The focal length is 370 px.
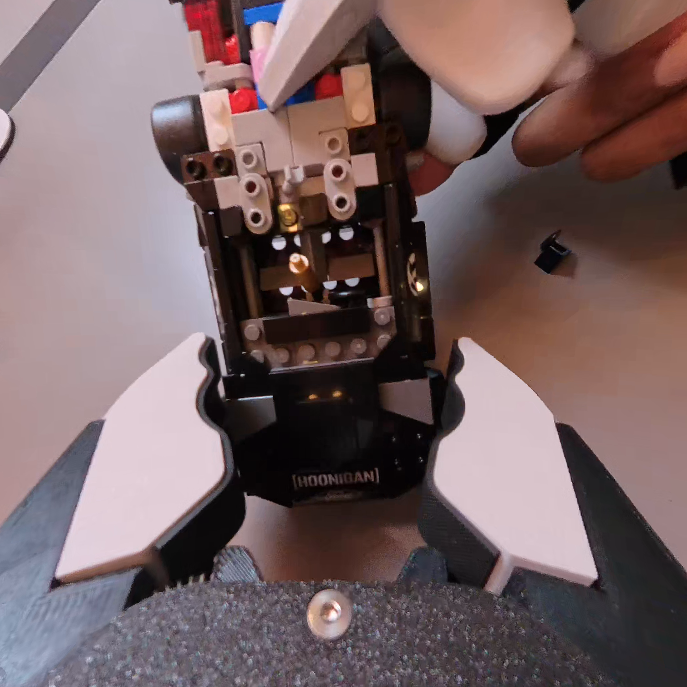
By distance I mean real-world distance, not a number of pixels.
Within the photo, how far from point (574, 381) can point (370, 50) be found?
0.134 m

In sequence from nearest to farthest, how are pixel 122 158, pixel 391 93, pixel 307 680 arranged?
pixel 307 680
pixel 391 93
pixel 122 158

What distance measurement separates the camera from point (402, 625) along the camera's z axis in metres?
0.046

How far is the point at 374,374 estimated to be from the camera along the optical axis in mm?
112

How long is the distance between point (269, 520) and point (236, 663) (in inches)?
4.46

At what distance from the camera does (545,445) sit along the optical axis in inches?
3.19

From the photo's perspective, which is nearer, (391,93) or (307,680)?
(307,680)

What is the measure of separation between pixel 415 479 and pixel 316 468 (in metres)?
0.034

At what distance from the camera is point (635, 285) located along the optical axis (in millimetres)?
154

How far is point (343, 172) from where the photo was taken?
0.104m

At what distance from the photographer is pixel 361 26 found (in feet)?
0.314

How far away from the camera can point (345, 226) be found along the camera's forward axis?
0.114 metres

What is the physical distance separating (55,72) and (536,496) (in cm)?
39.6

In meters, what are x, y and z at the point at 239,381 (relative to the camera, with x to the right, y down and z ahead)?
(-0.033, 0.013, 0.114)

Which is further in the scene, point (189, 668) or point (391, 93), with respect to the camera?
point (391, 93)

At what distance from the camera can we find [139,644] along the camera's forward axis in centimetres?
4.3

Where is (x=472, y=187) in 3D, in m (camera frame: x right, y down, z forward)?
(0.062, -0.074, 0.183)

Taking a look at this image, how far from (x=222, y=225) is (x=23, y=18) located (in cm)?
37.8

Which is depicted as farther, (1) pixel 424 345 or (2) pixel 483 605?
(1) pixel 424 345

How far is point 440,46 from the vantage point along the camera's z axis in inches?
3.56

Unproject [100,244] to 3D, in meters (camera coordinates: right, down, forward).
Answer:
(-0.142, -0.056, 0.214)

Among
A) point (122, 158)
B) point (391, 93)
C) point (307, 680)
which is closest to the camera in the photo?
point (307, 680)

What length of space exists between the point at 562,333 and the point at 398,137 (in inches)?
4.08
